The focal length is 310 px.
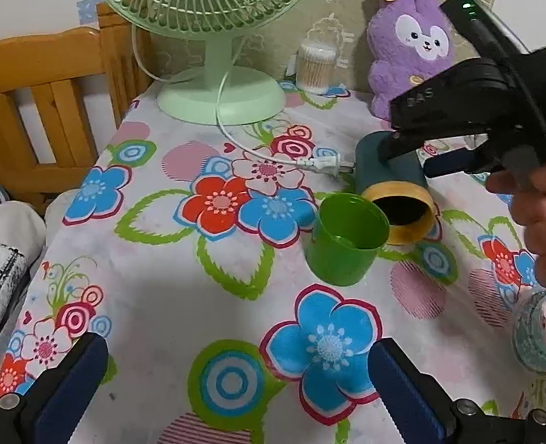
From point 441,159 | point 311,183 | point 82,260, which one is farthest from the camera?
point 311,183

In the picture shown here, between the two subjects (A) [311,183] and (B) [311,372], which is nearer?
(B) [311,372]

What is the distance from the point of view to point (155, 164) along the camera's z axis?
290 millimetres

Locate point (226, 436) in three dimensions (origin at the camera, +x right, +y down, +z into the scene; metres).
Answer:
(-0.023, 0.117, 0.142)

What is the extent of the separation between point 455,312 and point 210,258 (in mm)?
201

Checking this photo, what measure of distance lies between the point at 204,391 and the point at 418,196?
20.1 cm

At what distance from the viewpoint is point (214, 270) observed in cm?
21.6

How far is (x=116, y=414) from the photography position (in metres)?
0.137

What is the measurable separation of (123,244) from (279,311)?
128 millimetres

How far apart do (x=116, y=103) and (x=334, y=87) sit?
1.179ft

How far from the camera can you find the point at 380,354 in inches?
3.93

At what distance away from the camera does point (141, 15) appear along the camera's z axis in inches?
8.97

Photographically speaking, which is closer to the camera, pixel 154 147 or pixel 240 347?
pixel 240 347

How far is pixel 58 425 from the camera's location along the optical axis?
5.6 centimetres

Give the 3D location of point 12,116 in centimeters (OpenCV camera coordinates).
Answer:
(-49.9, -22.5, 43.2)

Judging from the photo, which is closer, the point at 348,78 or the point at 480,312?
the point at 480,312

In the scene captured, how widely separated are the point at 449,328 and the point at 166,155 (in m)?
0.302

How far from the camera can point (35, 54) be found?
0.348 meters

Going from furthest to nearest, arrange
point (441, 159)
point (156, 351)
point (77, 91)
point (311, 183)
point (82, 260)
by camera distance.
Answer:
point (77, 91), point (311, 183), point (441, 159), point (82, 260), point (156, 351)

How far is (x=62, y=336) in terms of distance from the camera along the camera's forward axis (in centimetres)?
16.1

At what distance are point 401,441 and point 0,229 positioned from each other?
1.790 ft

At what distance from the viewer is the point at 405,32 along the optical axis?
351 mm

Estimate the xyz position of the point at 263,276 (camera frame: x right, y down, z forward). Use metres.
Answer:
(-0.007, 0.038, 0.218)
